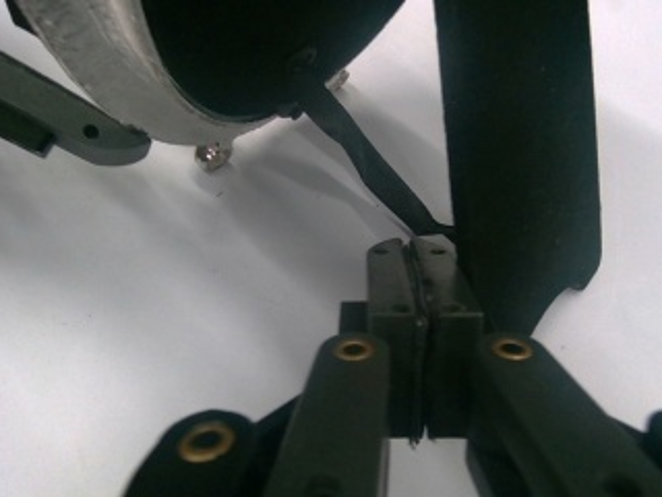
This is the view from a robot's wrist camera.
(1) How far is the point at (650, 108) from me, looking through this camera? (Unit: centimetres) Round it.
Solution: That's 18 centimetres.
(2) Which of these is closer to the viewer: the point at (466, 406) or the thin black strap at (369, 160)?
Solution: Looks like the point at (466, 406).
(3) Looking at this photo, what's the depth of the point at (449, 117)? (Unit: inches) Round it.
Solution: About 3 inches.
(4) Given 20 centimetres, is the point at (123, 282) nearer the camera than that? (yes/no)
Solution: yes
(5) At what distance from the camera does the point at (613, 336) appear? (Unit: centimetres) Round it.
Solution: Roughly 13 centimetres from the viewpoint.
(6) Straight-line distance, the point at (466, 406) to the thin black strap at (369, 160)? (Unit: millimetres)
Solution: 91 millimetres
